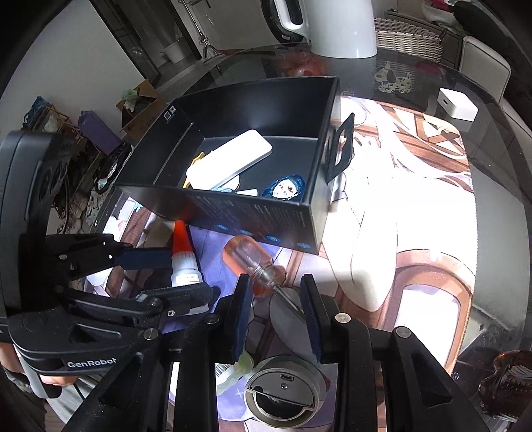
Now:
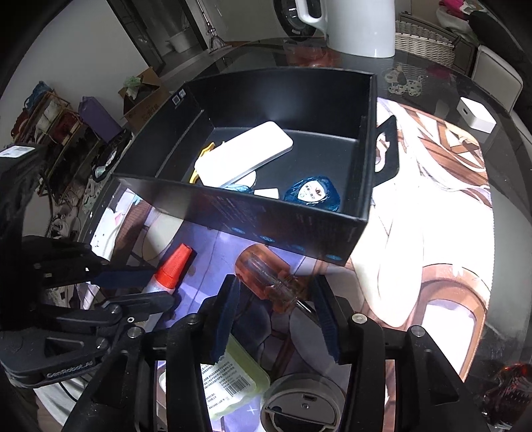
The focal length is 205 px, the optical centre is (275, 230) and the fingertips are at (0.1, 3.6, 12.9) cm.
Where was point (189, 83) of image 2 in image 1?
[178, 100]
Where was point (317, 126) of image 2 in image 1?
[292, 130]
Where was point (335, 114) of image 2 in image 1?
[306, 118]
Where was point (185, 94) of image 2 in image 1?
[175, 110]
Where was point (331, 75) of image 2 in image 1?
[300, 83]
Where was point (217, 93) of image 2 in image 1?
[204, 107]
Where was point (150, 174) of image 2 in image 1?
[148, 182]
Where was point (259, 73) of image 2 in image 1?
[241, 87]
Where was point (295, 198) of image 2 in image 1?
[270, 196]
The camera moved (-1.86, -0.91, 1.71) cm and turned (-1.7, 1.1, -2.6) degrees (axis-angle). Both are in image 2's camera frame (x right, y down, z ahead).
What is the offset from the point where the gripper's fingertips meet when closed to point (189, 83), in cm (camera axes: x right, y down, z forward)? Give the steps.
Same point in image 1: (178, 100)
Lens distortion: too large to triangulate
Depth: about 15.0 cm
Right of the camera: about -8.6 cm
Down from the camera: about -14.6 cm
From the fingertips = (right, down, depth) - fingertips = (-8.6, -14.6, 15.0) - (0.1, 3.6, 12.9) = (-8.7, -18.2, 2.1) cm
If I closed now, would that point be between the fingertips? no
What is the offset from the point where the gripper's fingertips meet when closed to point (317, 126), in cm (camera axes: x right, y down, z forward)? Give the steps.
Same point in image 1: (292, 130)
Lens distortion: too large to triangulate
Depth: about 16.5 cm
Right of the camera: about 3.8 cm
Down from the camera: about -9.4 cm
From the fingertips = (right, down, depth) - fingertips = (3.8, -9.4, 16.5) - (0.1, 3.6, 12.9) = (3.7, -13.0, 3.6) cm
If I closed now, would that point be between the fingertips? no
